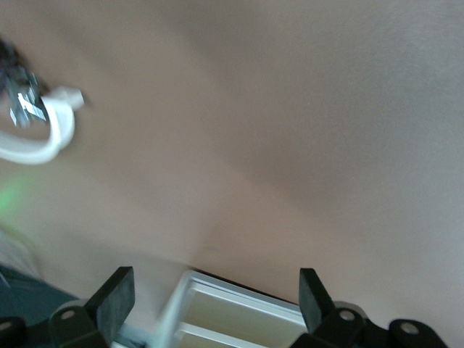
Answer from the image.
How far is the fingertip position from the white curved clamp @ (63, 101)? Close to 0.222 meters.
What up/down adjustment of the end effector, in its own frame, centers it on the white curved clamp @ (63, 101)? Shift 0.124 meters up.
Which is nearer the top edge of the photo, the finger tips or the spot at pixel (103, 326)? The finger tips are nearer the top of the photo than the spot at pixel (103, 326).
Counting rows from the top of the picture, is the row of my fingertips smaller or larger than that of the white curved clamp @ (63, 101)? The row number is larger for the fingertips.
